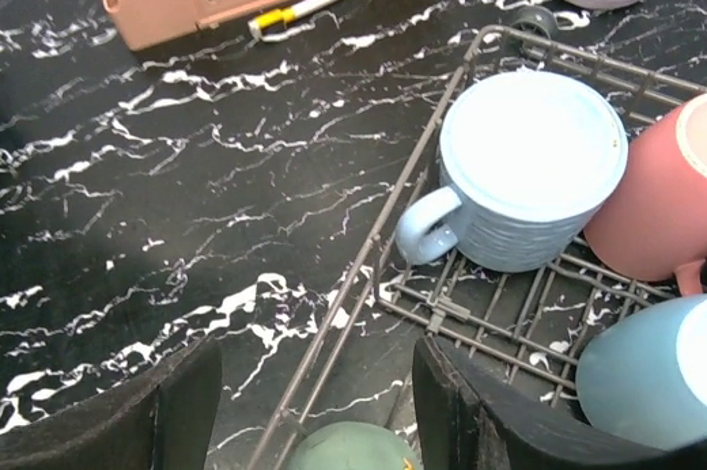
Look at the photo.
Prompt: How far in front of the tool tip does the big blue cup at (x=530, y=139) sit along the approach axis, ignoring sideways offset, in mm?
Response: Roughly 168 mm.

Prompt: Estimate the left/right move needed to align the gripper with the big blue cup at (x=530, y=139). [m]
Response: Probably 0.114 m right.

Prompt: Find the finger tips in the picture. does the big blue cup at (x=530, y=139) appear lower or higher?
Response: In the picture, the big blue cup at (x=530, y=139) appears higher than the finger tips.

